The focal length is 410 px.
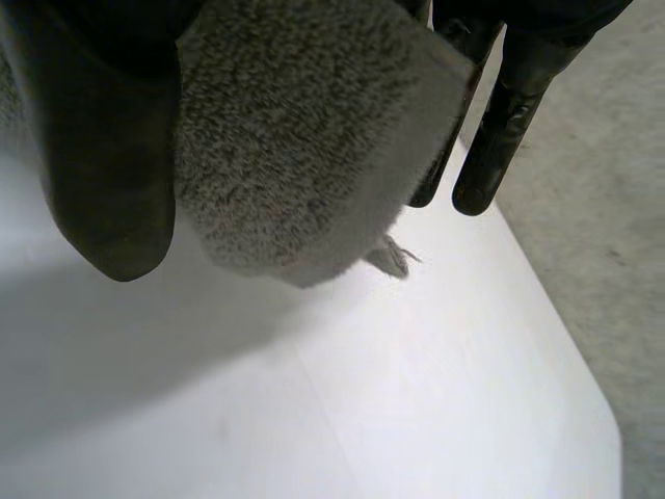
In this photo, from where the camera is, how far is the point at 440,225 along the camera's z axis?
0.452 meters

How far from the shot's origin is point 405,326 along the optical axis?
0.990 ft

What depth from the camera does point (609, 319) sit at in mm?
602

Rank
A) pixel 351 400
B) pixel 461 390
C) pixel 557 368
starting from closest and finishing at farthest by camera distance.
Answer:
1. pixel 351 400
2. pixel 461 390
3. pixel 557 368

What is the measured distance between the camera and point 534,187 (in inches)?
24.87

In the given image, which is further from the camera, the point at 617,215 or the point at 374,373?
the point at 617,215

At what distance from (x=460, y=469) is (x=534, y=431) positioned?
156mm

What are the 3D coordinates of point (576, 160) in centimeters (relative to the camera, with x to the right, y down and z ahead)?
(36.2, -12.5, 59.4)

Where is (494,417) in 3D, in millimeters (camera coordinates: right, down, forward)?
(135, 140, 333)

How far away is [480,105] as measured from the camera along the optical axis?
0.657m

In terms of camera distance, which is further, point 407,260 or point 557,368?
point 557,368

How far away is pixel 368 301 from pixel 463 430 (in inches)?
4.61

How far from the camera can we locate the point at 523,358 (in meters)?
0.443

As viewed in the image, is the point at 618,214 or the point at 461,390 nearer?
the point at 461,390

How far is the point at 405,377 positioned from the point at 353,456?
77 millimetres

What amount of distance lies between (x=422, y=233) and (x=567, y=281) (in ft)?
1.173

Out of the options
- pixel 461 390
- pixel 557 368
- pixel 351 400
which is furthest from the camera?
pixel 557 368

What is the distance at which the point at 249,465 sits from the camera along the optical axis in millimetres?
167

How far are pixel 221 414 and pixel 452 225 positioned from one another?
0.377 meters

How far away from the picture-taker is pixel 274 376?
19.7cm

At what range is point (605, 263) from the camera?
1.946 ft

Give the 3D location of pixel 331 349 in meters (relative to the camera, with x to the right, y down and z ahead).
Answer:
(0.002, 0.059, 0.234)

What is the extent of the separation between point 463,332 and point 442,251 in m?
0.090
